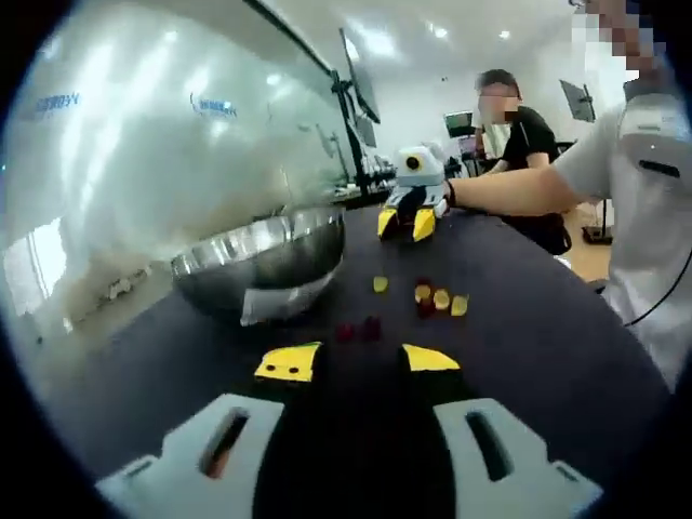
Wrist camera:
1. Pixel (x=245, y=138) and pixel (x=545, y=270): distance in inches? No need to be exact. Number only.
40
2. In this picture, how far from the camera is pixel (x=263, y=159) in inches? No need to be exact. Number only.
36
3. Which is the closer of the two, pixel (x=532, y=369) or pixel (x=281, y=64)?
pixel (x=532, y=369)
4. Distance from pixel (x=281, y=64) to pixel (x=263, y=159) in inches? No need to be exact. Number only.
31
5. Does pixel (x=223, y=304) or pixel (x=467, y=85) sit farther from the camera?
pixel (x=467, y=85)
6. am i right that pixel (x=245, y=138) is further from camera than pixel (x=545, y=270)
Yep
